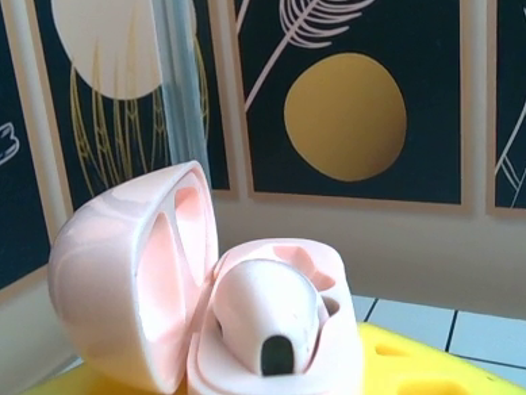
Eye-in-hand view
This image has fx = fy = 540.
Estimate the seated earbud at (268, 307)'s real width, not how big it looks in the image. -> 1.5 cm
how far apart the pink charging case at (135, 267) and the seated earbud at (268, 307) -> 1.6 cm
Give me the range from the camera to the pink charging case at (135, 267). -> 6.3 cm
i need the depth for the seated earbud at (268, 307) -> 6.4 cm
